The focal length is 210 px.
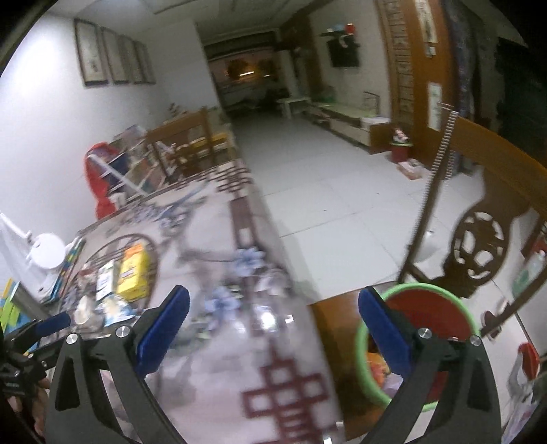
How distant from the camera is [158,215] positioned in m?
0.570

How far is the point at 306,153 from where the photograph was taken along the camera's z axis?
2509 millimetres

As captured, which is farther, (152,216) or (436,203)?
(152,216)

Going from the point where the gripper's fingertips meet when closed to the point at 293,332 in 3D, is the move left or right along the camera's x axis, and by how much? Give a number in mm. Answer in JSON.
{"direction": "right", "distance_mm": 24}

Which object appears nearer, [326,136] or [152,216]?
[152,216]

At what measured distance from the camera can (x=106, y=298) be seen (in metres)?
0.295

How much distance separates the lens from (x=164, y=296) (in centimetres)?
33.7

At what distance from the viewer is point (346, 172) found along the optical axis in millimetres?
1992

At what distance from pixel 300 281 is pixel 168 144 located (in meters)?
1.783

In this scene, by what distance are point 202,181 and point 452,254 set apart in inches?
30.62

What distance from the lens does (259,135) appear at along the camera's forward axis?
344.7 centimetres

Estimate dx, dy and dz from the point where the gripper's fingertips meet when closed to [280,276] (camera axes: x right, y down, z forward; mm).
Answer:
(9, 37, 202)

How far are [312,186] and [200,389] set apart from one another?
72.99 inches

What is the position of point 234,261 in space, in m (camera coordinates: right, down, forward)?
(-0.070, 0.056, 0.369)

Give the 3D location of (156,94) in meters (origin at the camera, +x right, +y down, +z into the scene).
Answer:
(-1.719, -1.991, 2.247)

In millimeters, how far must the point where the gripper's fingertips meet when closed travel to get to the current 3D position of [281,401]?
170

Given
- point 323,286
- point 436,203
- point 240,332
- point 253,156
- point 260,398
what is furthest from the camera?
point 253,156

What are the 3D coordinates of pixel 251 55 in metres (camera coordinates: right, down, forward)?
(-0.543, -4.331, 3.840)

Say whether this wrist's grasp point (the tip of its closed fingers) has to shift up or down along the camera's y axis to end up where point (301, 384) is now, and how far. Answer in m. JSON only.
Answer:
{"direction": "down", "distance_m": 0.143}

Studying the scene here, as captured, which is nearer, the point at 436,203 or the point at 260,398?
the point at 260,398

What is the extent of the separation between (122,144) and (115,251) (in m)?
1.166

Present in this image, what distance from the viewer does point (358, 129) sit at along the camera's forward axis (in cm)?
225.0

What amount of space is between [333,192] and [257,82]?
14.429ft

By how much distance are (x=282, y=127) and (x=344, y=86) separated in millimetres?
1439

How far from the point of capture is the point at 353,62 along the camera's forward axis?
202.9 cm

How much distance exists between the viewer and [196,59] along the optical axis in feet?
8.118

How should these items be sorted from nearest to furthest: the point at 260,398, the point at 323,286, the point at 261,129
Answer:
the point at 260,398, the point at 323,286, the point at 261,129
